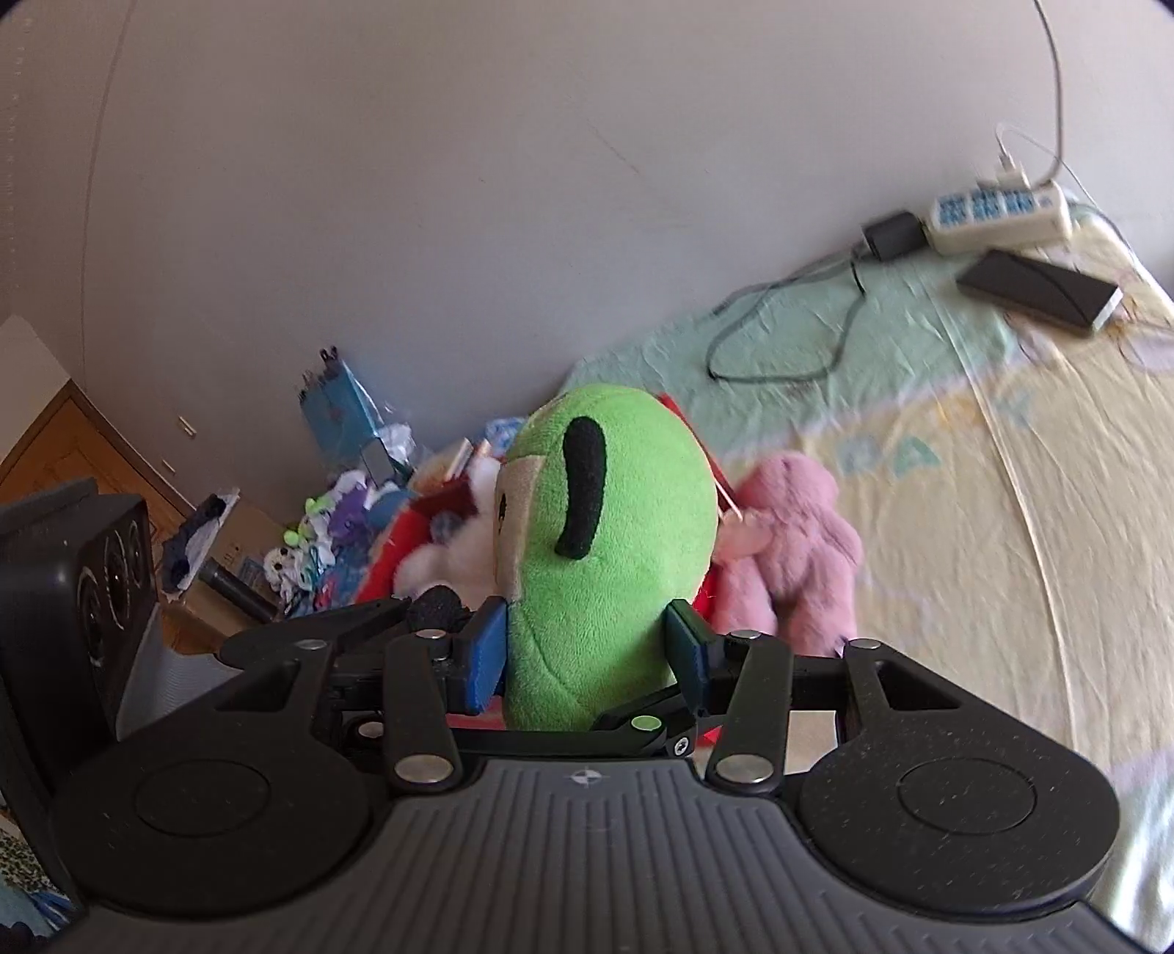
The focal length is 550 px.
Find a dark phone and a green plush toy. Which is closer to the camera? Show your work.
Dark phone: at (992, 282), depth ≈ 37.3 cm
Green plush toy: at (605, 485), depth ≈ 13.5 cm
Comparison: 13.5 < 37.3
Closer to the camera: green plush toy
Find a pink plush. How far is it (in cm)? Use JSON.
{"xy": [800, 558], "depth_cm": 30.7}
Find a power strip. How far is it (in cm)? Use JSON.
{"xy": [992, 216], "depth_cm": 39.1}
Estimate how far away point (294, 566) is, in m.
1.005
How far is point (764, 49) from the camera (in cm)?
43.9
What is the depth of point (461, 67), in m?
0.540
